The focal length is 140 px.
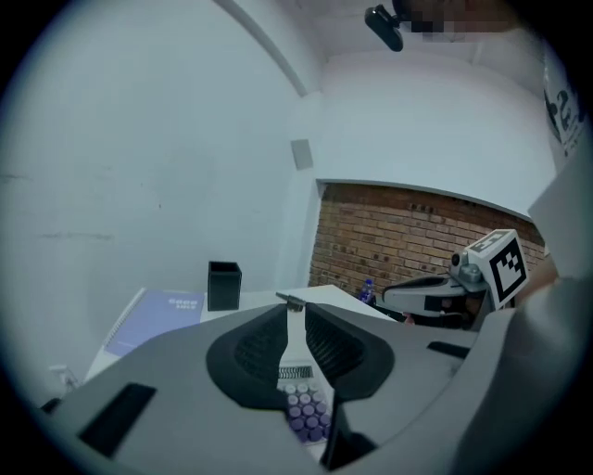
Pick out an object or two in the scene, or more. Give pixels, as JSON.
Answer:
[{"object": "calculator", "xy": [301, 401]}]

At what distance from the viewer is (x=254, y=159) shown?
75.3 cm

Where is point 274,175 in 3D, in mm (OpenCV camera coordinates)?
(-159, -430, 934)

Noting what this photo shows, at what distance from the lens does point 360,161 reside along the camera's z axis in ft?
3.204

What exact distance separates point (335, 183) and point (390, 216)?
22.37 inches

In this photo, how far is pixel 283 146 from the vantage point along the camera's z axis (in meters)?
0.954

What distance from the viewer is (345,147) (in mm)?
1025

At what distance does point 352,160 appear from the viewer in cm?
100.5

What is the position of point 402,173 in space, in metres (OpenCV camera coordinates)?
(0.779, -0.465, 0.843)

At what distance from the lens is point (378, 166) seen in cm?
91.9

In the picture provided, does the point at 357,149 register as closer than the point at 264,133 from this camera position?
No

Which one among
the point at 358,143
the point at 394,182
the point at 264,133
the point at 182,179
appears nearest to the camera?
the point at 182,179

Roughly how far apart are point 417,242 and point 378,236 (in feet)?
1.079

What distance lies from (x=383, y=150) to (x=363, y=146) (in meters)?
0.160

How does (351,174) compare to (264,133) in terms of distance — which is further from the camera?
(351,174)

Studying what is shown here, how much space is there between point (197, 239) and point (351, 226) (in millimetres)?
1117

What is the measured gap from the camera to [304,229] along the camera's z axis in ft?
3.714

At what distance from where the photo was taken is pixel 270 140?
81.9 cm
